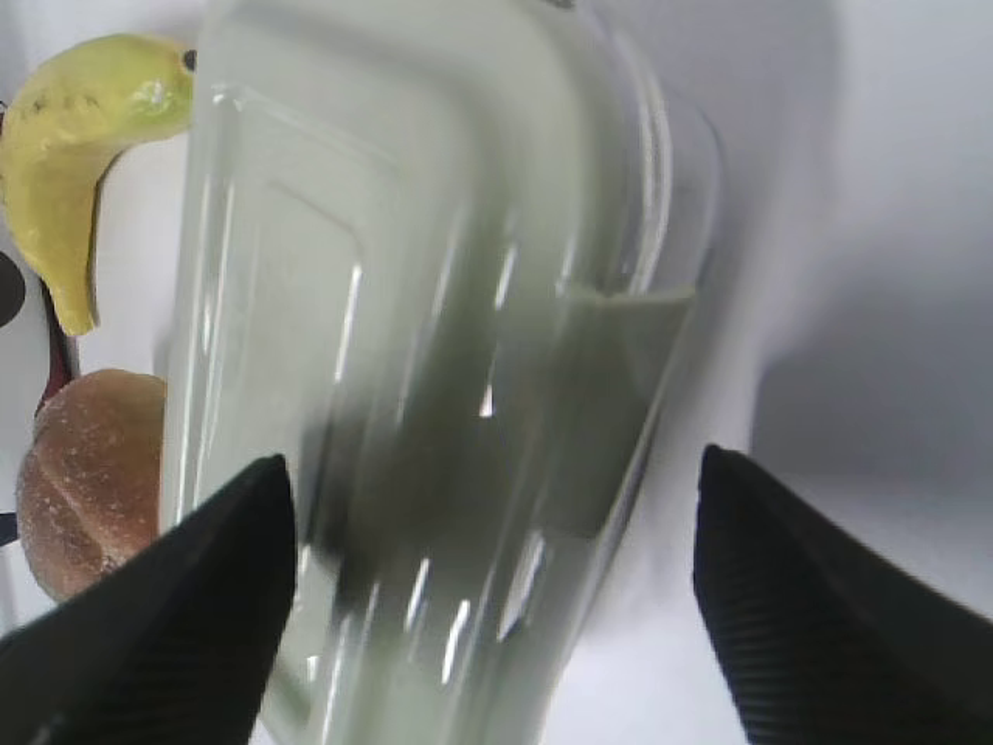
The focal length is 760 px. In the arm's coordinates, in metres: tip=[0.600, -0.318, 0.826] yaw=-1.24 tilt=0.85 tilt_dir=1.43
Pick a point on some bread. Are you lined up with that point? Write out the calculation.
Bread: pixel (87, 485)
Going straight down, the gripper lands at: (492, 504)
Error right in the image ≈ -0.172 m
Error up in the image ≈ -0.027 m, ignoring height (the point only appears above the landing spot because of the viewpoint)
Image right, in the arm's axes = (cos(yaw), sin(yaw)) = (cos(-1.24), sin(-1.24)) = (0.325, -0.946)
Image up, in the arm's axes = (-sin(yaw), cos(yaw)) = (0.946, 0.325)
Move = error right × image right + error up × image up = -0.172 × (0.325, -0.946) + (-0.027) × (0.946, 0.325) = (-0.081, 0.154) m
Target = tip + move = (0.600, -0.318) + (-0.081, 0.154) = (0.519, -0.164) m
Length of the move = √((-0.081)² + 0.154²) = 0.174 m
Lined up (within 0.02 m)? 0.174 ≥ 0.02, so no
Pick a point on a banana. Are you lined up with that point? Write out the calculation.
Banana: pixel (112, 93)
Going straight down, the gripper lands at: (492, 504)
Error right in the image ≈ -0.177 m
Error up in the image ≈ 0.096 m
Image right, in the arm's axes = (cos(yaw), sin(yaw)) = (cos(-1.24), sin(-1.24)) = (0.325, -0.946)
Image up, in the arm's axes = (-sin(yaw), cos(yaw)) = (0.946, 0.325)
Move = error right × image right + error up × image up = -0.177 × (0.325, -0.946) + 0.096 × (0.946, 0.325) = (0.033, 0.199) m
Target = tip + move = (0.600, -0.318) + (0.033, 0.199) = (0.633, -0.119) m
Length of the move = √(0.033² + 0.199²) = 0.202 m
Lined up (within 0.02 m)? 0.202 ≥ 0.02, so no
